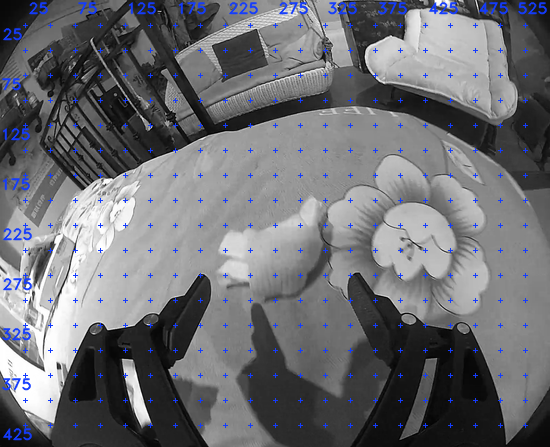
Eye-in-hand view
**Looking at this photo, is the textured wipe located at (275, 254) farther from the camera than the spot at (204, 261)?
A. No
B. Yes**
A

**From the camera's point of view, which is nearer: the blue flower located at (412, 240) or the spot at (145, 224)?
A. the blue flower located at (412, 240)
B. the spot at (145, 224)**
A

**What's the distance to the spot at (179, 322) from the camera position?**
3 inches

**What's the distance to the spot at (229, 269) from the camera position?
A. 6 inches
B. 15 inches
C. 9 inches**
A

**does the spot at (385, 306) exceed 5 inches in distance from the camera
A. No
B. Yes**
A

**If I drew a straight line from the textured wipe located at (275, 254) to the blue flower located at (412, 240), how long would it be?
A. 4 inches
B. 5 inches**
A

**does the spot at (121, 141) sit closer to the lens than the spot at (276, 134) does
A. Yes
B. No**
B

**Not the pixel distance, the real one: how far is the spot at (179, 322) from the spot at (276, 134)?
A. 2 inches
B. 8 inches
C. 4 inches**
B

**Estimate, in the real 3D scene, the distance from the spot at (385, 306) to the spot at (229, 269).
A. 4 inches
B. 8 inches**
A

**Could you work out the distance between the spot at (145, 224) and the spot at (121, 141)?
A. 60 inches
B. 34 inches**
B

